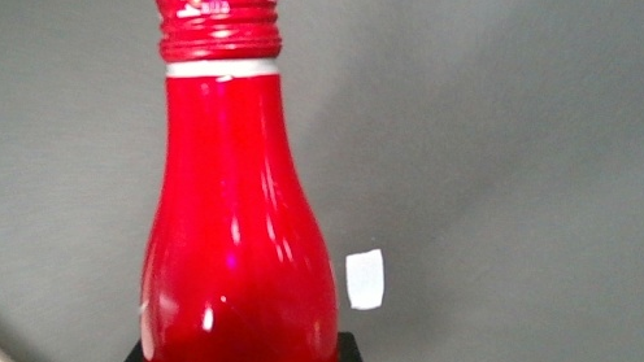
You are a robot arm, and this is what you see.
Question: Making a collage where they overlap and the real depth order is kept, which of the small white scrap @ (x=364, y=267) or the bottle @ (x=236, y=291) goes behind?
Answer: the small white scrap

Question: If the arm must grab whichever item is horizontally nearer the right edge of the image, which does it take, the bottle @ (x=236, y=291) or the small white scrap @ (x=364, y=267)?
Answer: the small white scrap

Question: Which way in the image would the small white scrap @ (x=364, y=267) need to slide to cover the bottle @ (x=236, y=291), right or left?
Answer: left

